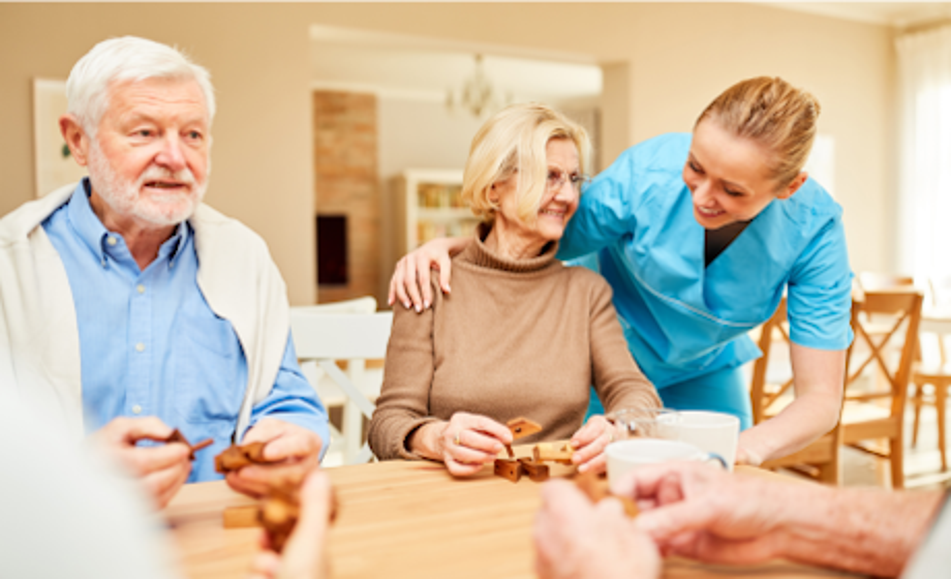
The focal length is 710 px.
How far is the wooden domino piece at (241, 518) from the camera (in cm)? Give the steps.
Opposite edges: (222, 517), (257, 515)
Actual size ≈ 3.7 cm
Size in pixels = √((257 - 222)² + (517 - 515)²) = 35 px
Distance from the camera = focal length × actual size / size in pixels = 710 × 3.7 / 35 = 75.1 cm
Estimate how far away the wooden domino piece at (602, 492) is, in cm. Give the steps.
Opposite edges: (575, 475), (635, 516)
Actual size ≈ 6.3 cm
Size in pixels = √((635 - 575)² + (516 - 475)²) = 73 px
Distance from the camera = focal length × actual size / size in pixels = 710 × 6.3 / 73 = 61.3 cm
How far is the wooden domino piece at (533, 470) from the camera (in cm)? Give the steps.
Opposite edges: (517, 460), (549, 473)
Actual size ≈ 4.5 cm
Size in pixels = √((549 - 517)² + (473 - 460)²) = 35 px
Distance from the camera = focal length × actual size / size in pixels = 710 × 4.5 / 35 = 91.3 cm
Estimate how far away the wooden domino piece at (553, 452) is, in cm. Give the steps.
Opposite edges: (532, 450), (573, 453)
Actual size ≈ 5.4 cm
Size in pixels = √((573 - 532)² + (453 - 450)²) = 41 px
Distance from the camera = focal length × actual size / size in pixels = 710 × 5.4 / 41 = 93.5 cm
